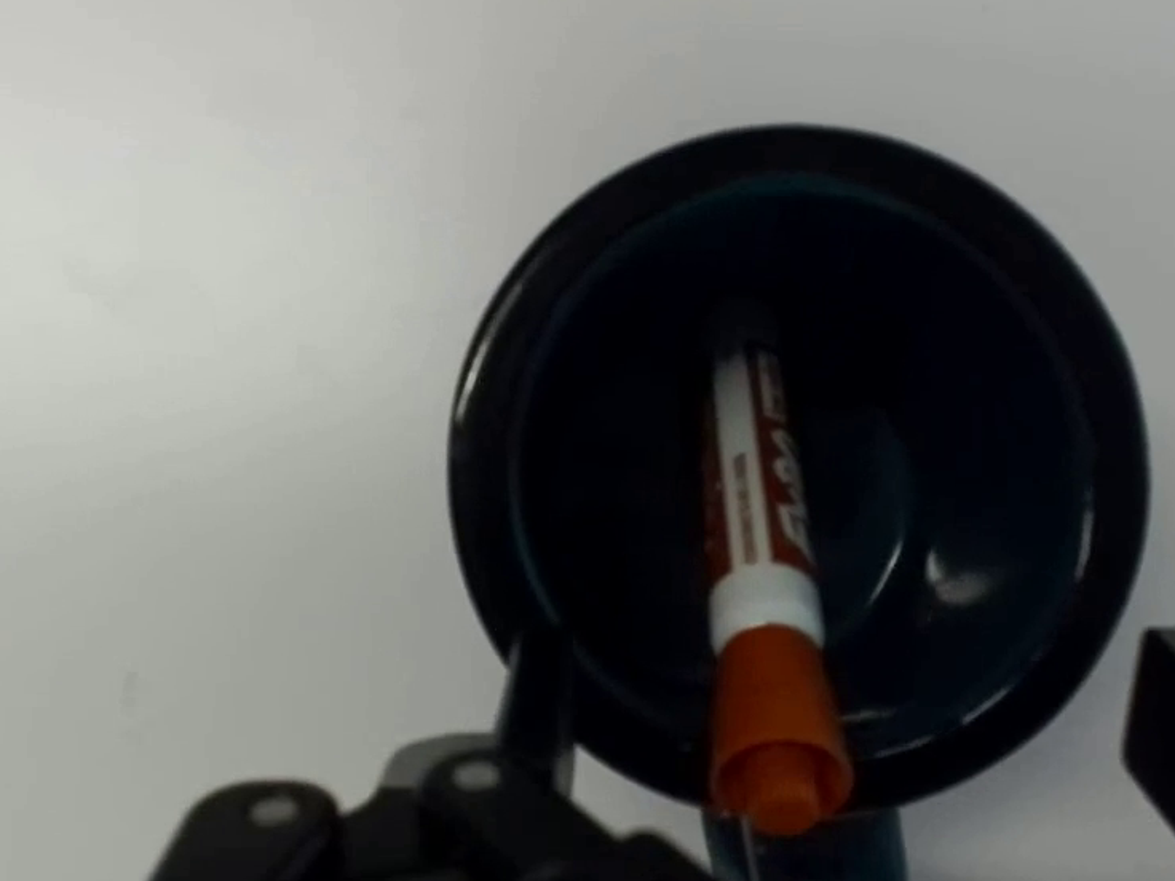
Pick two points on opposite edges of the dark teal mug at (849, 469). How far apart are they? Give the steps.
Real size ~ 10.2 cm
Edge pixels: (449, 446), (1147, 487)
Apparent size = sqrt((1147 - 449)**2 + (487 - 446)**2) = 699 px
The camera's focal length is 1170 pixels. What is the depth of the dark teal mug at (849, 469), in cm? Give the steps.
Distance from the camera = focal length * real size / apparent size = 1170 * 10.2 / 699 = 17.1 cm
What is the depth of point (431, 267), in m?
0.25
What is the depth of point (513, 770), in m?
0.12
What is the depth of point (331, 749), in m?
0.25
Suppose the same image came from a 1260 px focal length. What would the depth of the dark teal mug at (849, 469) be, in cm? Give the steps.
Distance from the camera = focal length * real size / apparent size = 1260 * 10.2 / 699 = 18.4 cm
